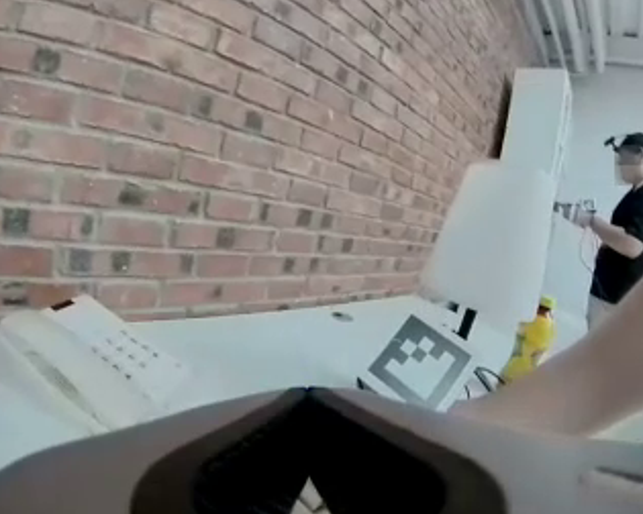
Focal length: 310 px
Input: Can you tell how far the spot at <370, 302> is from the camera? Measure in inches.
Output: The spot at <370, 302> sits about 39.2 inches away.
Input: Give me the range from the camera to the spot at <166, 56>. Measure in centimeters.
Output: Maybe 41.0 centimeters.
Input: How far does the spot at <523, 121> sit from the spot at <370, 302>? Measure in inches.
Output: Around 48.5 inches.
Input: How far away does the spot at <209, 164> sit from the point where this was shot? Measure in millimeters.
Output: It's roughly 528 millimeters from the lens.
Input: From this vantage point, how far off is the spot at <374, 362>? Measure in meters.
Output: Looks like 0.207 meters.
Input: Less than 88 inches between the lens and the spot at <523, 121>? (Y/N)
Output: Y
